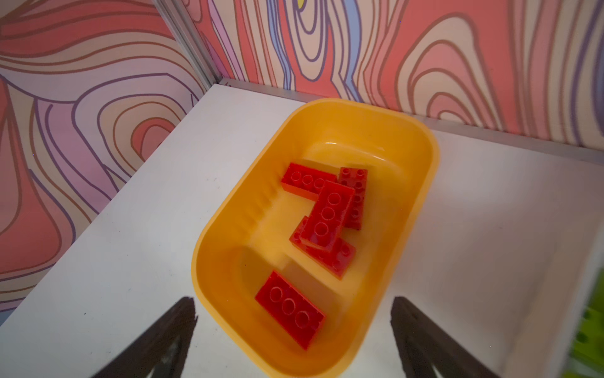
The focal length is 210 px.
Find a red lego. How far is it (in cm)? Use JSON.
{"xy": [288, 306], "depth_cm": 19.6}
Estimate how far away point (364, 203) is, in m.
0.24
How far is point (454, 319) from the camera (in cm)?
17.7
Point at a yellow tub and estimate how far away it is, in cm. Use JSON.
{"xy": [334, 134], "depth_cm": 28.4}
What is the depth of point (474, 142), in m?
0.25
